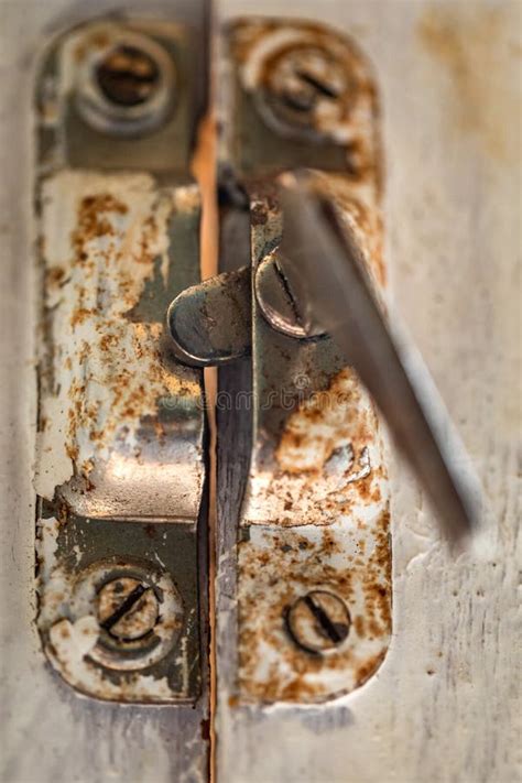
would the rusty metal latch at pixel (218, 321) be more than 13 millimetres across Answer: yes
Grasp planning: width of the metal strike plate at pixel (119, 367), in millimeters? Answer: 14 millimetres
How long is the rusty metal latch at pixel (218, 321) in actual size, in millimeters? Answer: 62 millimetres
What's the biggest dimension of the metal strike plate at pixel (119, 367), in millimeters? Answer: 62 millimetres
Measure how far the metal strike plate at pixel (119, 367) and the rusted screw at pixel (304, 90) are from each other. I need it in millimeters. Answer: 37 millimetres
